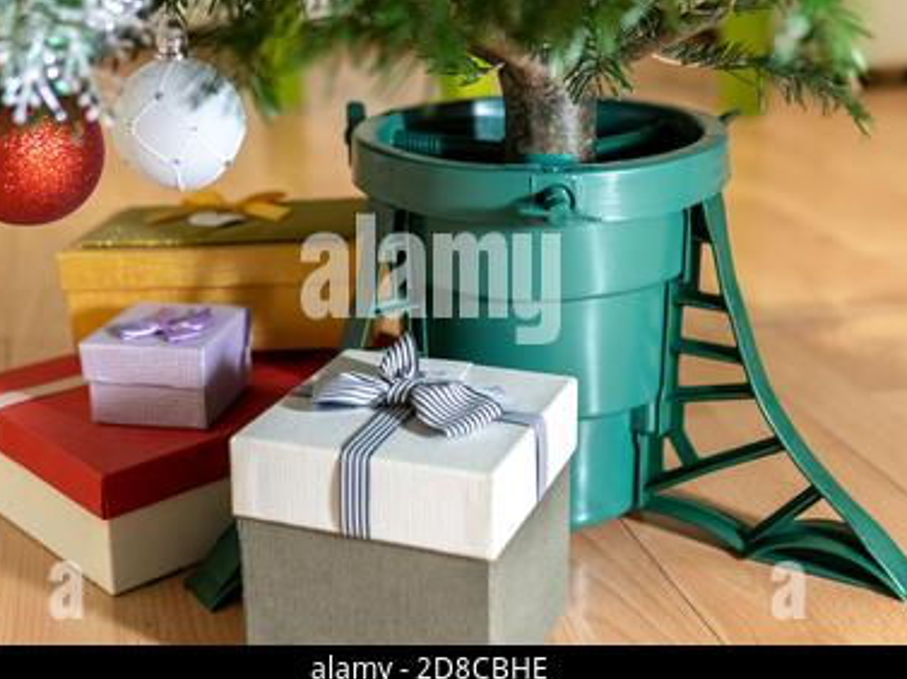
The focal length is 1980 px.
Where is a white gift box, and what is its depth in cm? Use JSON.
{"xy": [410, 463], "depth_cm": 84.7}
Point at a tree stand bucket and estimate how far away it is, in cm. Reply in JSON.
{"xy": [597, 306], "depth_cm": 97.6}
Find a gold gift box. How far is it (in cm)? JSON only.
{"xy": [208, 268], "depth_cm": 110.1}
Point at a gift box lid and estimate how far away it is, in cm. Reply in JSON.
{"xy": [109, 453], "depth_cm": 98.0}
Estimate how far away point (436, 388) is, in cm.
88.4
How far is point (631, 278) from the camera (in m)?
0.97
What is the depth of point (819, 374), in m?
1.24
